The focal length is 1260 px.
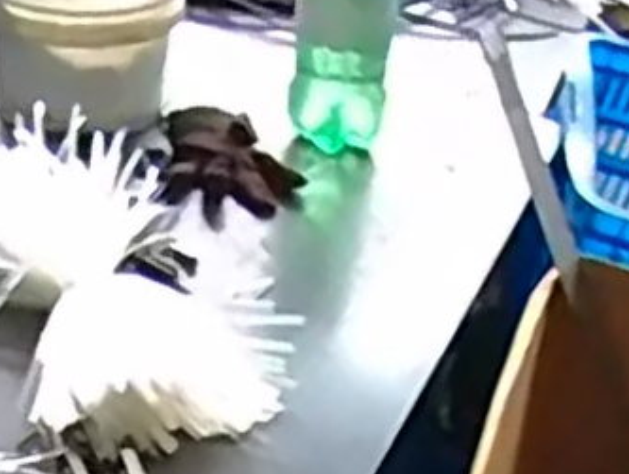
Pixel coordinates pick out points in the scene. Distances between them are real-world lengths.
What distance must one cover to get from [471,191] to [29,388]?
1.606ft

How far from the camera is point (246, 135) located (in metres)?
1.33

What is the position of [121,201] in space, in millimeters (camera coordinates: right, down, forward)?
(-181, -34, 1181)

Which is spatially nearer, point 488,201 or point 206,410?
point 206,410

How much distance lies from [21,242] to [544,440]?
574mm

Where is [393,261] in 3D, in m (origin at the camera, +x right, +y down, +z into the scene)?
(0.080, 0.024, 1.270)

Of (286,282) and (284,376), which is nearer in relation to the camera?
(284,376)

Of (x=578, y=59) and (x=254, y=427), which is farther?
(x=578, y=59)

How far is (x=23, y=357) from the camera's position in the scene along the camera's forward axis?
3.236ft

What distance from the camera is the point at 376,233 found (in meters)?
1.28

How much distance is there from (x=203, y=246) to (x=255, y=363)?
0.24 meters

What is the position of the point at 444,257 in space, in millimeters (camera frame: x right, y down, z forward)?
(126, 20, 1225)

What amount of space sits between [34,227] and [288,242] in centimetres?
25.7

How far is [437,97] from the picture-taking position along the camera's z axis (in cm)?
164.5

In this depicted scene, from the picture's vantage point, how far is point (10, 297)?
3.371ft

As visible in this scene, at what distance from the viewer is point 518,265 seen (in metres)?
1.48

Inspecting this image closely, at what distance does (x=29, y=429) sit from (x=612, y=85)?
1.06m

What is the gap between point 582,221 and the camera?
1.28 metres

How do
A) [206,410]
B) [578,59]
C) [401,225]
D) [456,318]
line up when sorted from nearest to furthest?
1. [206,410]
2. [456,318]
3. [401,225]
4. [578,59]

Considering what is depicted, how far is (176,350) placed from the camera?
947mm

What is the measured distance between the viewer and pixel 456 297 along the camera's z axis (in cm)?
118.9

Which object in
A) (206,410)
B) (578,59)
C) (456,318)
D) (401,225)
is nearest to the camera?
(206,410)

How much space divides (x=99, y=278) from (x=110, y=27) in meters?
0.38
